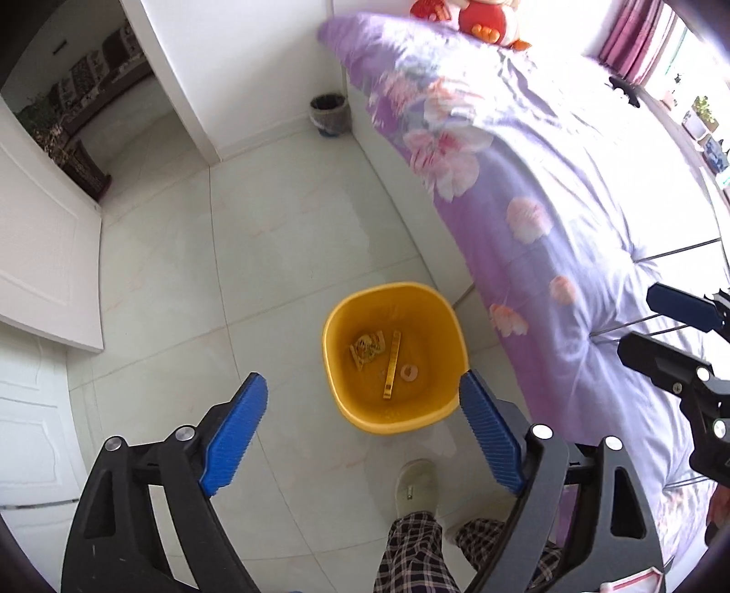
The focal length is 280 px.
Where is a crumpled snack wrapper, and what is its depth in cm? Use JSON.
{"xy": [365, 348], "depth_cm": 61.6}
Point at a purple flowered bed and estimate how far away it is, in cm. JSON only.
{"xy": [570, 192], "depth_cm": 37.8}
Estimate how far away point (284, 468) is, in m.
0.687
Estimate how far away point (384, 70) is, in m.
0.492
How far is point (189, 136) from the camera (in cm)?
114.5
